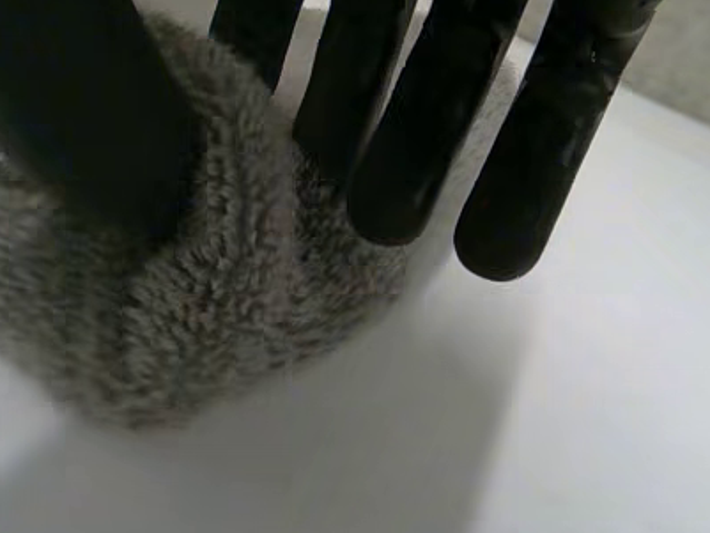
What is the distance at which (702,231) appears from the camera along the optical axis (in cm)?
44.5

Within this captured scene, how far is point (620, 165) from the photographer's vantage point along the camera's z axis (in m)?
0.48

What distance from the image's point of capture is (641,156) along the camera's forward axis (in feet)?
1.65

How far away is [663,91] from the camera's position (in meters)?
0.59

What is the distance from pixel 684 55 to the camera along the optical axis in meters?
0.58

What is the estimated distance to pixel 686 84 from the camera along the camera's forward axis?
0.58 meters

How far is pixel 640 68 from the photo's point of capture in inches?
23.22

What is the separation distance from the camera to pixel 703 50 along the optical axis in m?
0.57
